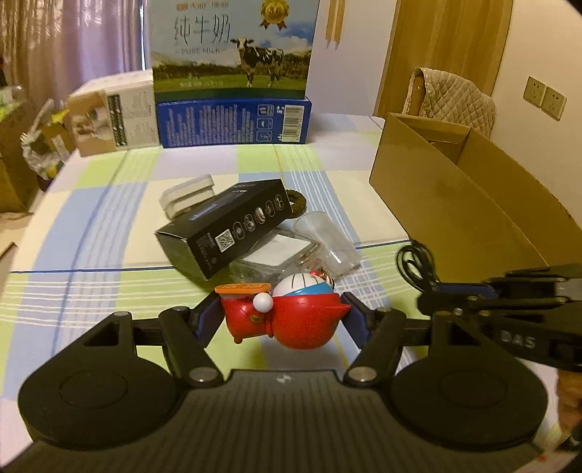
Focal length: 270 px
1. How far is the checked tablecloth at 91,226 from me, looking through this camera? Measure in centimeters. Reply in plain English.
Close to 30.8cm.
2. The open cardboard box at 455,189 farther than the point at 178,400 by? Measure in centimeters. Reply in plain English.
by 20.3cm
3. Report the depth value at the point at 110,169. Measure in centimeters. Reply in plain English.
40.3cm or so.
4. In this picture, how far from the camera is the point at 211,119? Measure in centimeters. Reply in plain English.
About 44.5cm from the camera.
5. Which is more close to camera, the point at 154,332 or the point at 514,197? Reply in plain English.
It's the point at 154,332.
6. Tell me the distance between the camera and the point at 238,225. Measure in centimeters. Reply in plain English.
25.2cm from the camera.
7. Give an estimate of the distance between the point at 154,332 and the checked tablecloth at 91,226. Measure in centimeters. Reply in plain English.
Around 31.5cm.
